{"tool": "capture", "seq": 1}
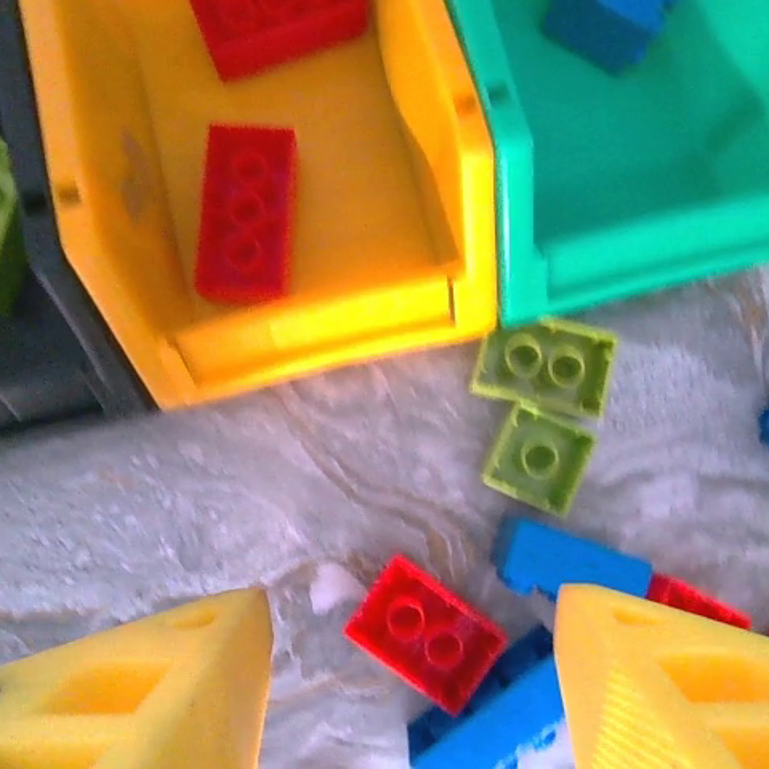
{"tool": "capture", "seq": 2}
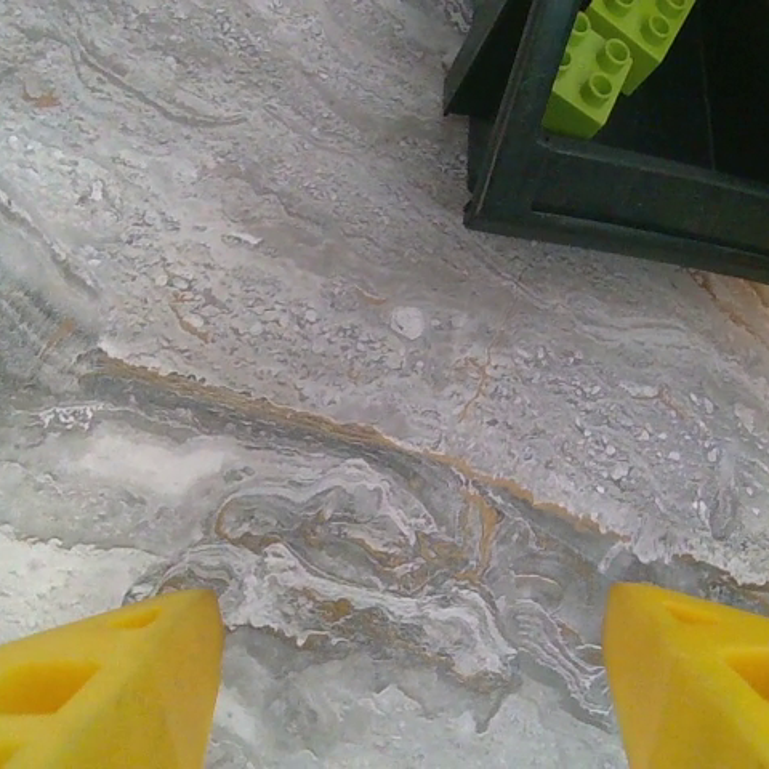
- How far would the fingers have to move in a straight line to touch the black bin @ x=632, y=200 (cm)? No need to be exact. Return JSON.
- {"estimate_cm": 13}
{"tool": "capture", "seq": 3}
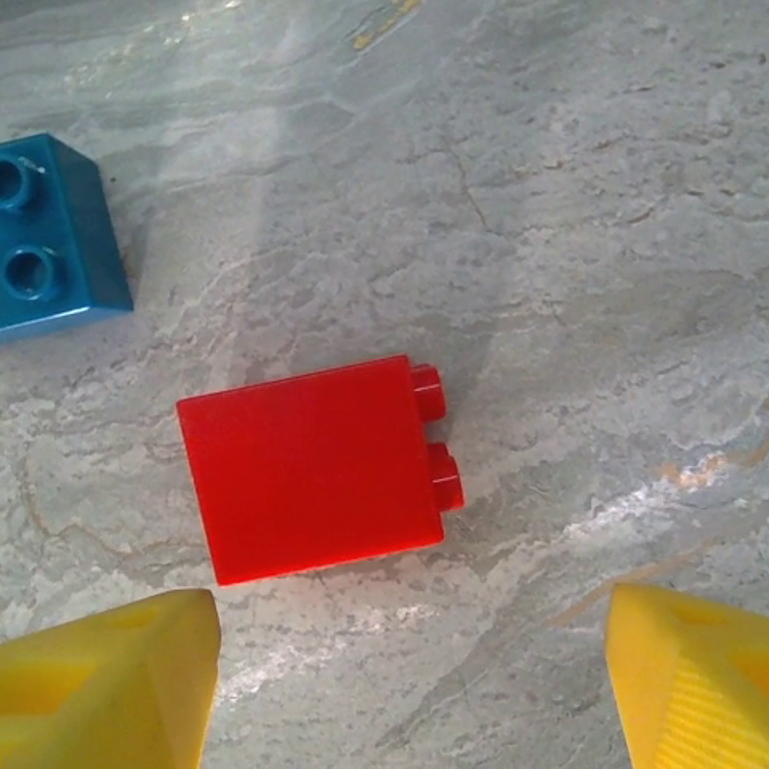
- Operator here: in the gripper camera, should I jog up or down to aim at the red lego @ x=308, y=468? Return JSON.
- {"estimate": "up"}
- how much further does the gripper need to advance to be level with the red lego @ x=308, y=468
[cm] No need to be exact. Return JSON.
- {"estimate_cm": 2}
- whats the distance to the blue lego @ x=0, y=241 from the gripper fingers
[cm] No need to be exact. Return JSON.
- {"estimate_cm": 10}
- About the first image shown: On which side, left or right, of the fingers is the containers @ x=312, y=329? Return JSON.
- {"estimate": "left"}
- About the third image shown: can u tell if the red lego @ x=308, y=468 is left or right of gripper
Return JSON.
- {"estimate": "left"}
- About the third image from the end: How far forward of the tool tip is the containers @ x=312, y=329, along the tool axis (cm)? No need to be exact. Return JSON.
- {"estimate_cm": 13}
